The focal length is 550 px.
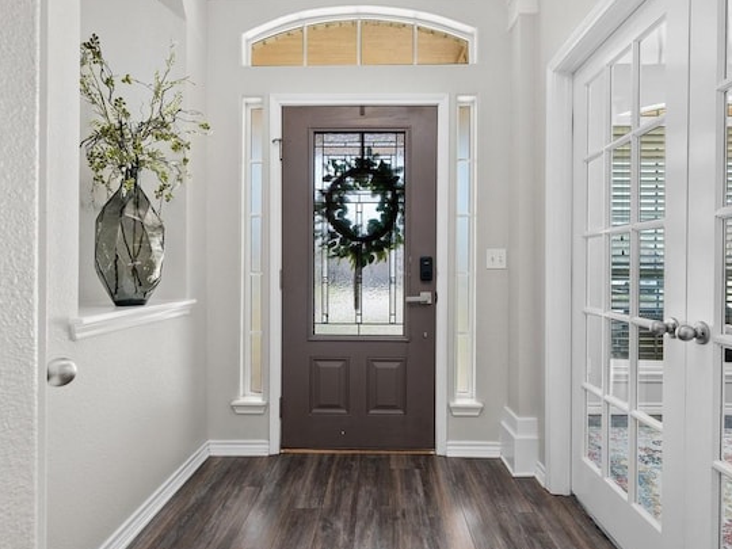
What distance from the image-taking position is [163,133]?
7.82 ft

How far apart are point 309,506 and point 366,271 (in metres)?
1.27

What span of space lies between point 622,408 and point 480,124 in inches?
68.0

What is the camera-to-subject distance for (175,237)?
279 centimetres

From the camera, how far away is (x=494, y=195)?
3.05 metres

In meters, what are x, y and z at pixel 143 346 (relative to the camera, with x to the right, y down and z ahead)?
(-0.90, 0.29, 2.26)

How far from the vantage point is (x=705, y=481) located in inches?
57.8

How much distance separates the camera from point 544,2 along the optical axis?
2689mm

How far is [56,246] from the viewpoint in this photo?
1.65 meters

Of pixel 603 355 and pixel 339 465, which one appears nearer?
pixel 603 355

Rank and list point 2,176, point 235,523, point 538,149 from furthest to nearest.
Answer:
point 538,149 → point 235,523 → point 2,176

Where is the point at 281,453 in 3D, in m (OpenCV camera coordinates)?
(-0.48, 1.01, 3.12)

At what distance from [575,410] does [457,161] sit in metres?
1.46

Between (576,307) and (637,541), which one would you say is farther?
(576,307)

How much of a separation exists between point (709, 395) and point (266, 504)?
1.83m

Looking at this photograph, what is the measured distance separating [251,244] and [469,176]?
1300 millimetres

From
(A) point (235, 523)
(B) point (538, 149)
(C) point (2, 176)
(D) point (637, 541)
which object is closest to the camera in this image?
(C) point (2, 176)

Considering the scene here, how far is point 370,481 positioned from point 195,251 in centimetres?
148

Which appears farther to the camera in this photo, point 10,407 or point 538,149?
point 538,149

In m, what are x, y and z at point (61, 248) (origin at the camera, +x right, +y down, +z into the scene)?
(-0.92, -0.08, 1.68)

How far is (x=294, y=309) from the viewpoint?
314cm

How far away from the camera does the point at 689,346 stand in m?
1.55

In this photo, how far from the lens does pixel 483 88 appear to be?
3.06m
